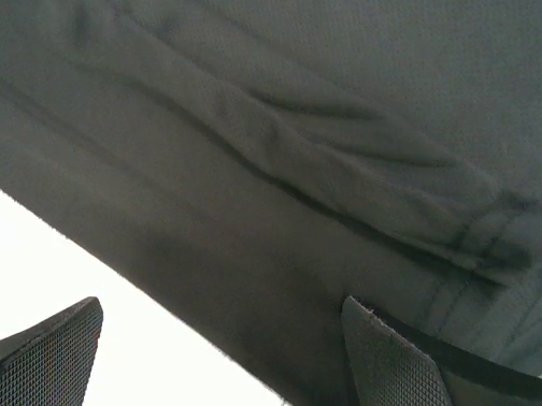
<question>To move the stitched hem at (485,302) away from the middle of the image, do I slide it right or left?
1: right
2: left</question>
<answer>1</answer>
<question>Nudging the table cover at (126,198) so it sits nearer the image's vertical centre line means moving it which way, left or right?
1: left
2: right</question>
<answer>2</answer>
